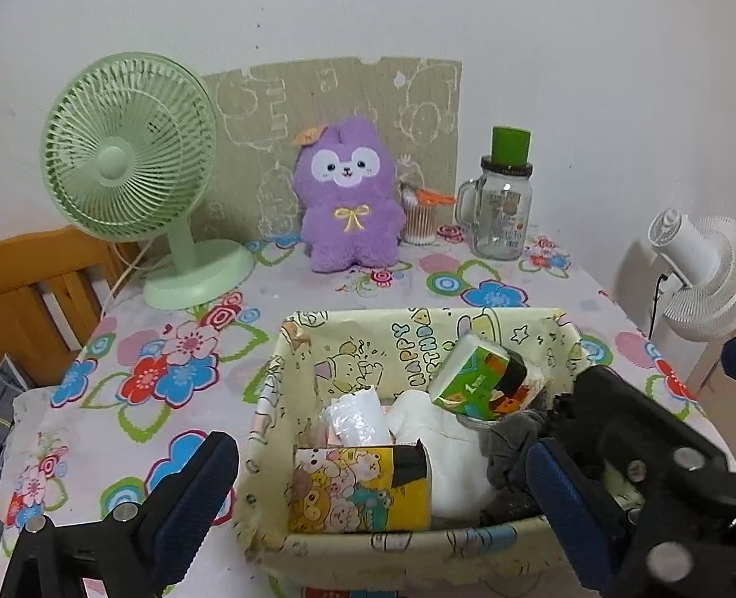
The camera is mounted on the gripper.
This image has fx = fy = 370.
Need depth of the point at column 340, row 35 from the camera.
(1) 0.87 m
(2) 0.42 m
(2)
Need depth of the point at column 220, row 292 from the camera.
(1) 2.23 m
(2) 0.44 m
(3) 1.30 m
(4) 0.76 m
(2)
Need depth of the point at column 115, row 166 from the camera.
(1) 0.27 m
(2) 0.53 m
(1)
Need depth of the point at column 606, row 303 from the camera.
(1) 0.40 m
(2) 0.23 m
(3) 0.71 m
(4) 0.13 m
(1)
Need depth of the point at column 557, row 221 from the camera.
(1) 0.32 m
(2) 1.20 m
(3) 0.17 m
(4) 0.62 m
(4)
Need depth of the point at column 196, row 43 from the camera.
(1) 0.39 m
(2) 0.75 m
(1)
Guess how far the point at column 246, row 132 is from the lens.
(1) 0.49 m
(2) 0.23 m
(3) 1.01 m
(1)
